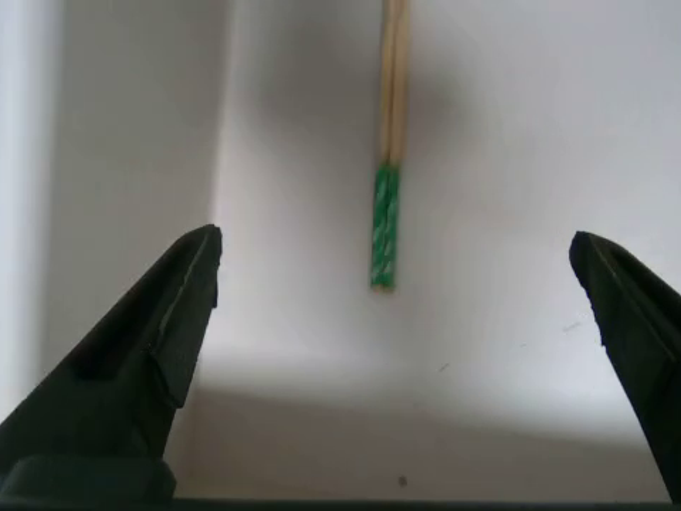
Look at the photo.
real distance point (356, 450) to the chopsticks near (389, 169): 17 centimetres.
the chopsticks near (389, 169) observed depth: 26 centimetres.
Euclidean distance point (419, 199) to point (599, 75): 11 centimetres.
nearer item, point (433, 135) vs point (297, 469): Point (433, 135).
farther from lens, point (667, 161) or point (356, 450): Point (356, 450).
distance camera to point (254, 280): 28 centimetres.
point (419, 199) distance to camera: 26 centimetres.
